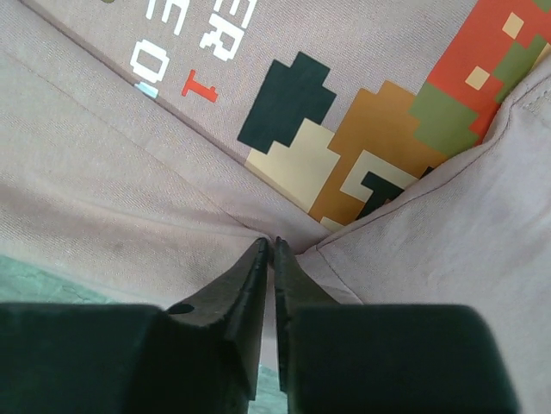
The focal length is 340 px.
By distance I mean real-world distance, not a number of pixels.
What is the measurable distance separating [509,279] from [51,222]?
0.226 metres

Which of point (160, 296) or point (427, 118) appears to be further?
point (160, 296)

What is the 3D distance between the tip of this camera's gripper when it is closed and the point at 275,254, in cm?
2.3

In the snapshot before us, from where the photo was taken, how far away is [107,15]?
0.395ft

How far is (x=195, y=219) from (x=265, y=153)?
44 mm

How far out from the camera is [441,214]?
0.514 ft

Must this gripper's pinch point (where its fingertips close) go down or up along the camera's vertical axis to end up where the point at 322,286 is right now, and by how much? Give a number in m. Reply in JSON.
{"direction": "down", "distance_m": 0.021}

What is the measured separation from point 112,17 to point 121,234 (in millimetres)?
88

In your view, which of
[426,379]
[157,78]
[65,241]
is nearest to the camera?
[426,379]

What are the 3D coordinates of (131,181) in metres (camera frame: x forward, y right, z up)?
(0.143, -0.064, 0.010)

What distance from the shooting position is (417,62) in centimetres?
13.2

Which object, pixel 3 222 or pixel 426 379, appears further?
pixel 3 222

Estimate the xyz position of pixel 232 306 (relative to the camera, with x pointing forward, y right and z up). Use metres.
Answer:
(0.077, -0.012, -0.023)

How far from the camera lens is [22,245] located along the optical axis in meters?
0.149

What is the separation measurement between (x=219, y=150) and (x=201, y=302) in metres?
0.076

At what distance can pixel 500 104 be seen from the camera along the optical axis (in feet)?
0.456

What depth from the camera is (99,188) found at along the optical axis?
5.68 inches

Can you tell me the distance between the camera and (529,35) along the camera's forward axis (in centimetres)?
13.0

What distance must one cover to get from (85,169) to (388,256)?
14.1cm

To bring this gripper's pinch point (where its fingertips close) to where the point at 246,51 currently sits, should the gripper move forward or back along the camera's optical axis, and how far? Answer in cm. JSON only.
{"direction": "back", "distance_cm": 2.2}

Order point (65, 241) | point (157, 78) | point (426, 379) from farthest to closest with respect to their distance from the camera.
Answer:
point (65, 241)
point (157, 78)
point (426, 379)

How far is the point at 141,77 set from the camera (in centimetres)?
12.9

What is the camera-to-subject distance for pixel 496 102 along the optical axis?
0.139m

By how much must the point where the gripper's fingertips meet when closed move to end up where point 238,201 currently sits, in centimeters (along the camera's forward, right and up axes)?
(0.1, -1.4, 2.0)

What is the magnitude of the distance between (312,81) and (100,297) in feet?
0.469

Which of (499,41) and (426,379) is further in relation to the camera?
(499,41)

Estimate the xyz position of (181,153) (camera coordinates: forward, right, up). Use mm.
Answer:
(140, -42, 21)
